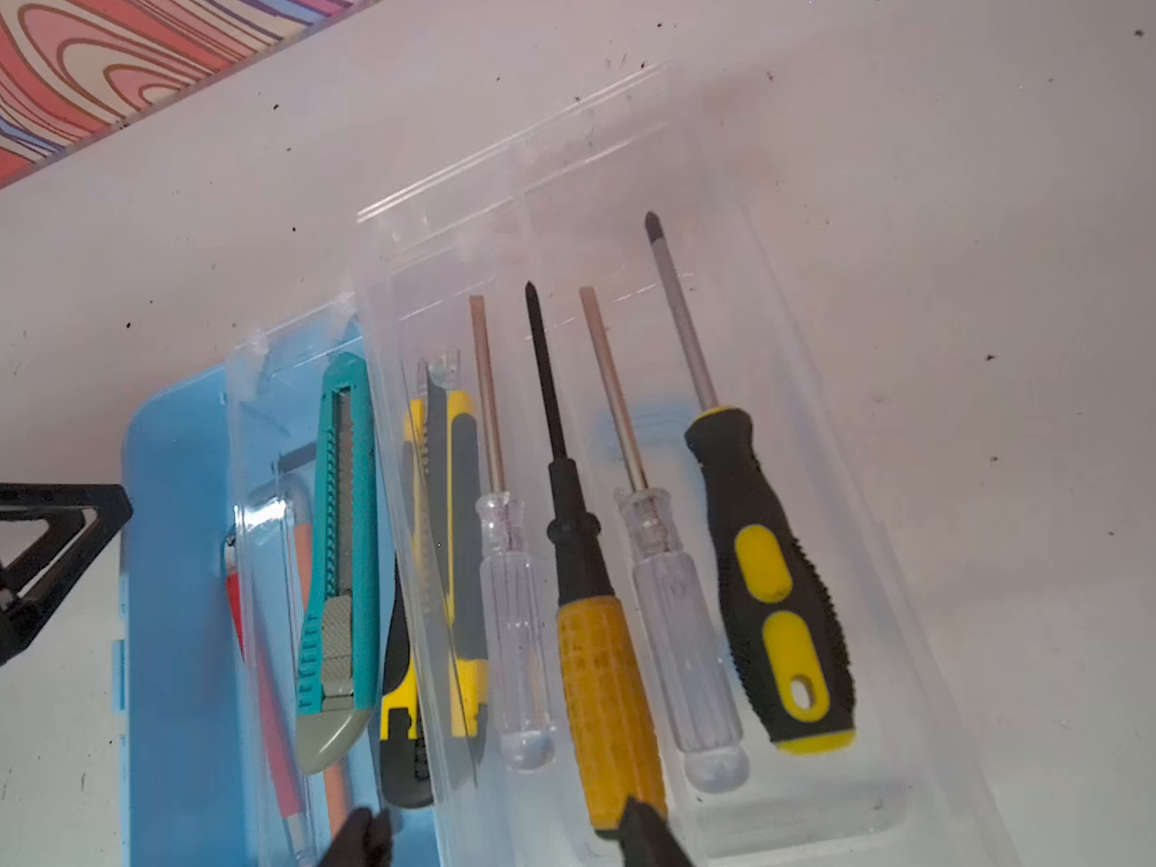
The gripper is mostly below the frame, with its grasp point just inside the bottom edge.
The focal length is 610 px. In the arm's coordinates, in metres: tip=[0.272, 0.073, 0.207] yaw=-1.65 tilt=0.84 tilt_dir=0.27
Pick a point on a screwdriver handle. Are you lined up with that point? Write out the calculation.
Screwdriver handle: pixel (601, 671)
Where the gripper would land if lowered vertically: (579, 782)
Gap right in the image ≈ 0.008 m
Gap up in the image ≈ 0.025 m
Image right, in the arm's axes = (cos(yaw), sin(yaw)) = (cos(-1.65), sin(-1.65)) = (-0.079, -0.997)
Image up, in the arm's axes = (-sin(yaw), cos(yaw)) = (0.997, -0.079)
Move = gap right * image right + gap up * image up = 0.008 * (-0.079, -0.997) + 0.025 * (0.997, -0.079) = (0.024, -0.010) m
Goal = tip + move = (0.272, 0.073) + (0.024, -0.010) = (0.296, 0.063) m
Distance to move = sqrt(0.024^2 + (-0.010)^2) = 0.026 m
Lined up (within 0.02 m)? 0.026 >= 0.02, so no
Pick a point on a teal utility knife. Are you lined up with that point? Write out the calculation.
Teal utility knife: pixel (338, 648)
Where the gripper would land if lowered vertically: (579, 782)
Gap right in the image ≈ -0.097 m
Gap up in the image ≈ 0.036 m
Image right, in the arm's axes = (cos(yaw), sin(yaw)) = (cos(-1.65), sin(-1.65)) = (-0.079, -0.997)
Image up, in the arm's axes = (-sin(yaw), cos(yaw)) = (0.997, -0.079)
Move = gap right * image right + gap up * image up = -0.097 * (-0.079, -0.997) + 0.036 * (0.997, -0.079) = (0.044, 0.094) m
Goal = tip + move = (0.272, 0.073) + (0.044, 0.094) = (0.316, 0.167) m
Distance to move = sqrt(0.044^2 + 0.094^2) = 0.104 m
Lined up (within 0.02 m)? 0.104 >= 0.02, so no
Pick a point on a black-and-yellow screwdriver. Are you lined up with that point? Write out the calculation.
Black-and-yellow screwdriver: pixel (784, 633)
Where the gripper would land if lowered vertically: (579, 782)
Gap right in the image ≈ 0.052 m
Gap up in the image ≈ 0.032 m
Image right, in the arm's axes = (cos(yaw), sin(yaw)) = (cos(-1.65), sin(-1.65)) = (-0.079, -0.997)
Image up, in the arm's axes = (-sin(yaw), cos(yaw)) = (0.997, -0.079)
Move = gap right * image right + gap up * image up = 0.052 * (-0.079, -0.997) + 0.032 * (0.997, -0.079) = (0.028, -0.054) m
Goal = tip + move = (0.272, 0.073) + (0.028, -0.054) = (0.300, 0.019) m
Distance to move = sqrt(0.028^2 + (-0.054)^2) = 0.061 m
Lined up (within 0.02 m)? 0.061 >= 0.02, so no
